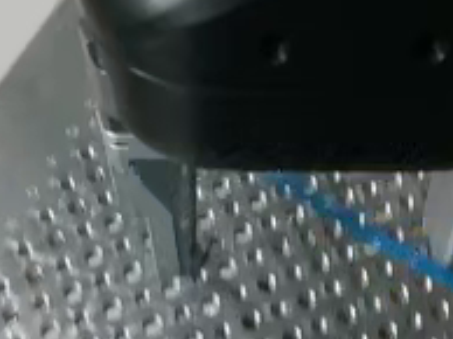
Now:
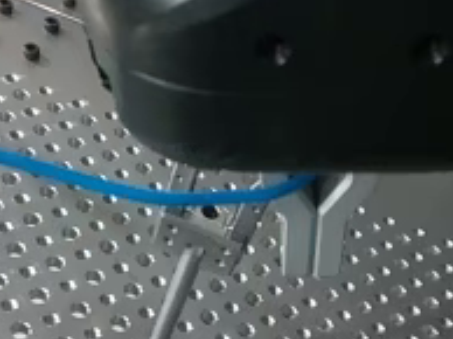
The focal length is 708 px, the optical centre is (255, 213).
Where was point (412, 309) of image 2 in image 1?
out of view
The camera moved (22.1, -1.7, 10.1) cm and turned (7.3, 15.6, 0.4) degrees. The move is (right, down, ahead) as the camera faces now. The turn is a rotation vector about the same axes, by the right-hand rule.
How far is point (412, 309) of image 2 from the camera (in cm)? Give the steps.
In image 1: out of view, so can't triangulate
Depth by eye: about 40.2 cm
